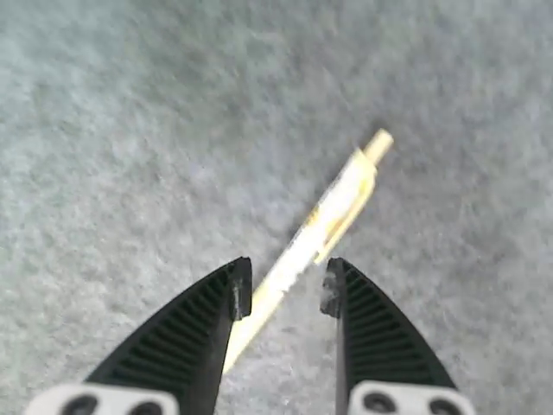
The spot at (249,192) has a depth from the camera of 0.159 metres.
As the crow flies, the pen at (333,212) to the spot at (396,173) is 0.029 metres.
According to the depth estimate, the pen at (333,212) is 0.160 metres from the camera.
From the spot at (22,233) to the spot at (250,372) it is 0.123 metres.
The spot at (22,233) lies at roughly 0.169 metres from the camera.
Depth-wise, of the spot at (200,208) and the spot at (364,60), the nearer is the spot at (364,60).
